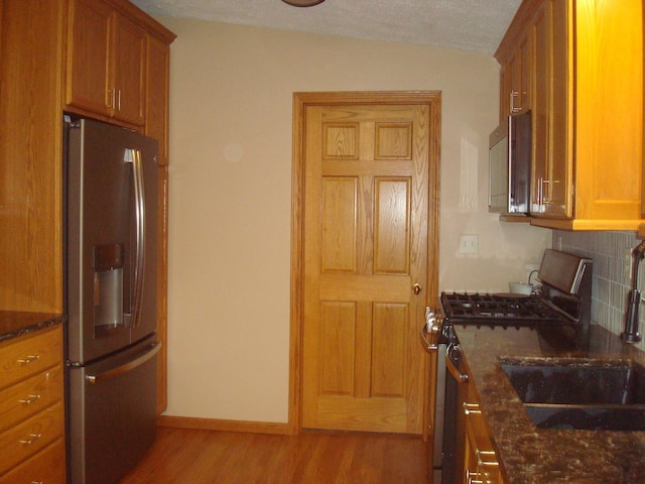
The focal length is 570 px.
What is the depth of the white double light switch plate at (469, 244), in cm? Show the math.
Opposite edges: (468, 234), (468, 254)
Physical size: about 11.7 cm
Apparent size = 254 - 234 = 20 px
Distance from the camera = focal length * physical size / apparent size = 570 * 11.7 / 20 = 333.4 cm
